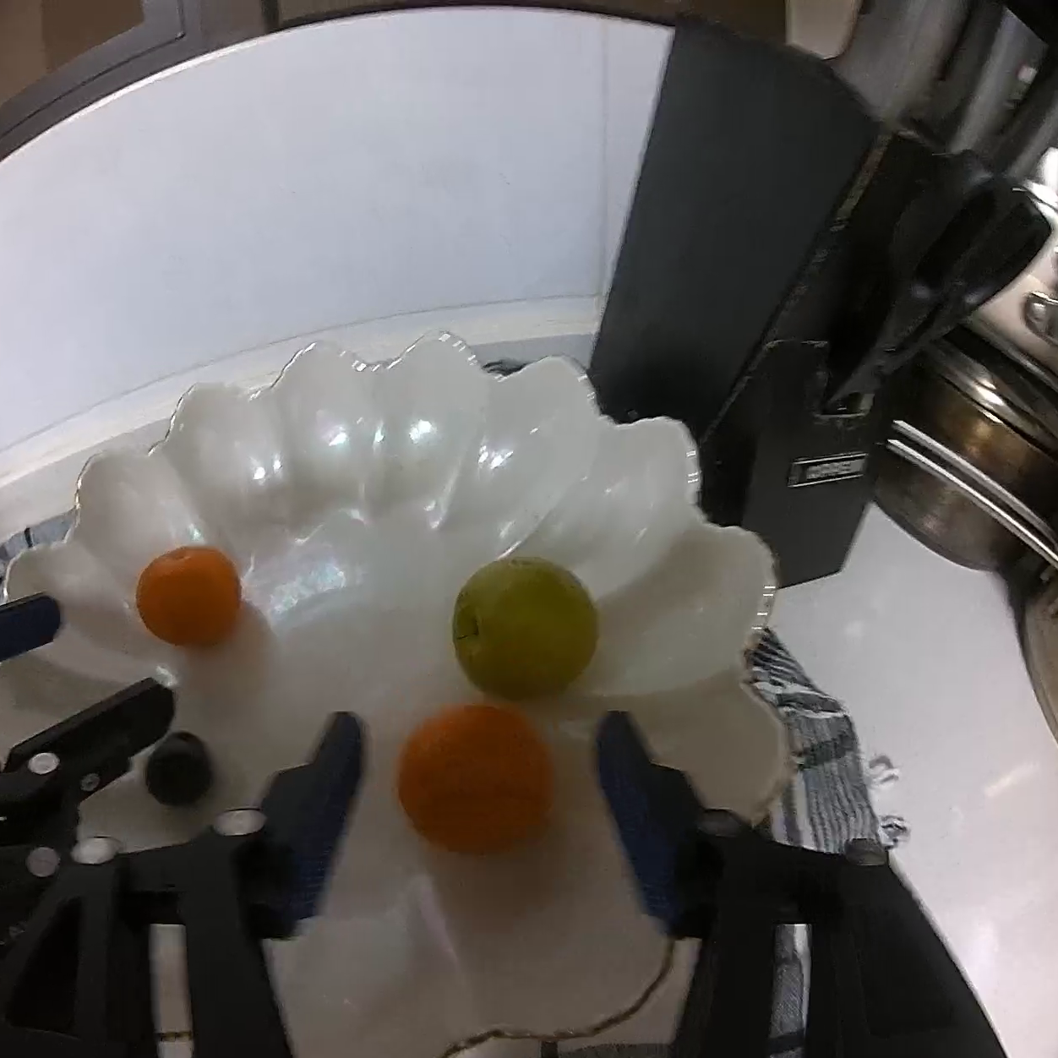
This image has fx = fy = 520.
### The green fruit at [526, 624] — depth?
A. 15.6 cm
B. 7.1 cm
A.

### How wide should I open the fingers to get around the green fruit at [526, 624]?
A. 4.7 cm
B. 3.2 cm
A.

